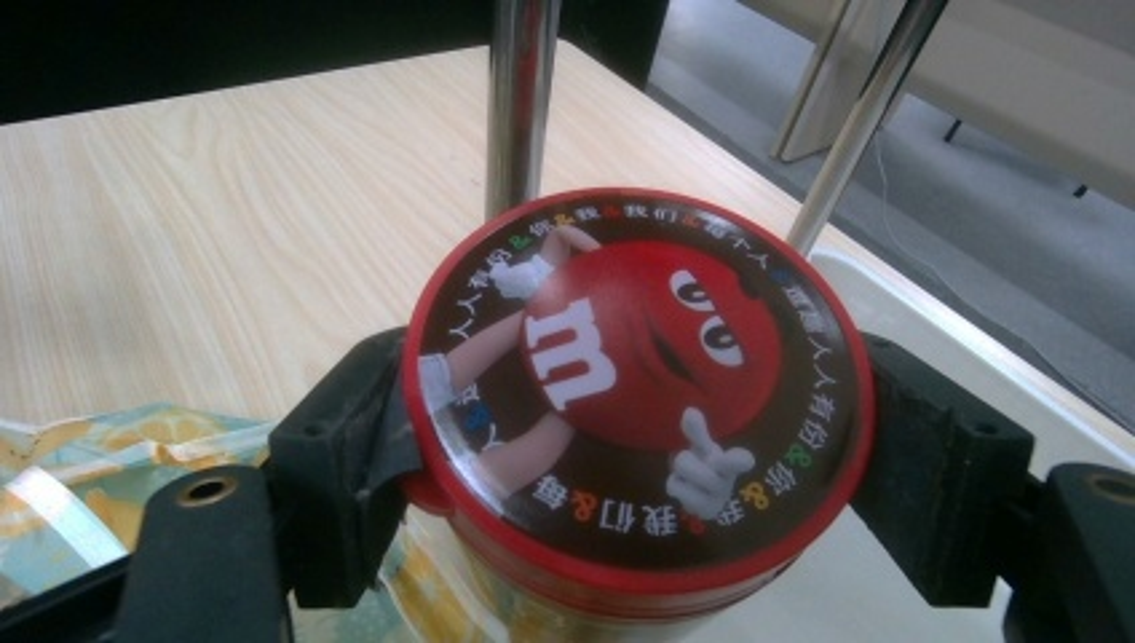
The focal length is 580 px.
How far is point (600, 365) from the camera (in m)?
0.08
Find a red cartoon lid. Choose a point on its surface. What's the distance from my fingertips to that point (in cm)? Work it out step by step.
Where the fingertips would meet: pixel (612, 355), depth: about 11.2 cm
Red cartoon lid: pixel (635, 365), depth: about 7.8 cm
Ahead = object depth - fingertip depth = 7.8 - 11.2 = -3.4 cm
Right of the fingertips: about 0.0 cm
Down from the fingertips: about -0.1 cm
Distance = sqrt(ahead^2 + right^2 + down^2) = sqrt((-3.4)^2 + 0.0^2 + (-0.1)^2) = 3.4 cm
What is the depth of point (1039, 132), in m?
1.46
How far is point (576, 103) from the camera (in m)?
0.51
